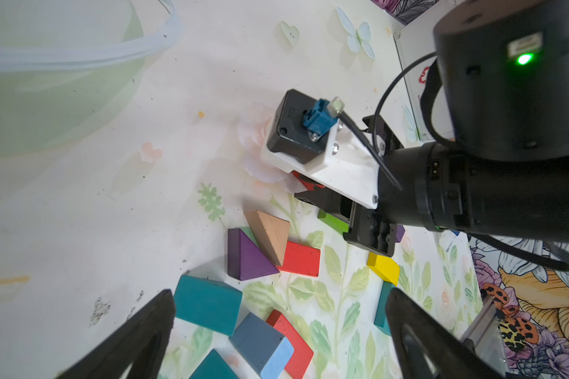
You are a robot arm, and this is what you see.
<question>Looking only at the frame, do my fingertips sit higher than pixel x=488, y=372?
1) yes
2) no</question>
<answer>1)</answer>
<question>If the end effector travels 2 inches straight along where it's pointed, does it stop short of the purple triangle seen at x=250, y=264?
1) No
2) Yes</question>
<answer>2)</answer>
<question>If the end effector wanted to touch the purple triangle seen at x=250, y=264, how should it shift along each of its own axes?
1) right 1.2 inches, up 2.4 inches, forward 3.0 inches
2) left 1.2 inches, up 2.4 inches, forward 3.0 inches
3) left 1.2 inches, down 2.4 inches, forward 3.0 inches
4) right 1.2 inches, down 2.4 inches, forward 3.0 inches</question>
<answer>3)</answer>
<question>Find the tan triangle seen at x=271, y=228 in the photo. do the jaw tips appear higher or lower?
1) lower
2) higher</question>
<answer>1)</answer>
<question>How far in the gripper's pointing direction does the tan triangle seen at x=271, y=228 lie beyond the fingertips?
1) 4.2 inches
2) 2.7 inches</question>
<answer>1)</answer>
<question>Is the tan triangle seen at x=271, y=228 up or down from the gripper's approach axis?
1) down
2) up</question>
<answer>1)</answer>
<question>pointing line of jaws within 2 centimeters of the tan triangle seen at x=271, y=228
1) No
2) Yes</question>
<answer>1)</answer>
